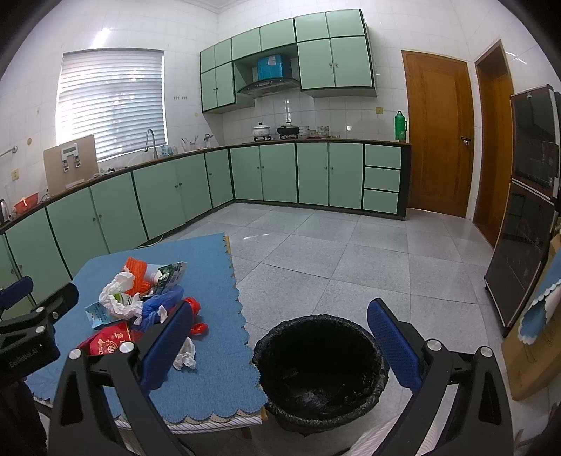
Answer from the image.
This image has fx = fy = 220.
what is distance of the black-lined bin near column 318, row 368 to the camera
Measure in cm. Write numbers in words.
Sixty-two centimetres
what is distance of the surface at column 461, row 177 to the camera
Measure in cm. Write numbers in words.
One hundred eighty-eight centimetres
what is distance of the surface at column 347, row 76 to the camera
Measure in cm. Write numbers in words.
One hundred sixty-nine centimetres
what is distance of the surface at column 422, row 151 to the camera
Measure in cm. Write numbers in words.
Two hundred one centimetres
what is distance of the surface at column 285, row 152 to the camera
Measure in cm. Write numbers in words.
Two hundred twenty-eight centimetres
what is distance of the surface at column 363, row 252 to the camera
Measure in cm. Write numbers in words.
One hundred fifty-two centimetres
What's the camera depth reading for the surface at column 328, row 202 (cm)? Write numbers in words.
Two hundred thirty-one centimetres
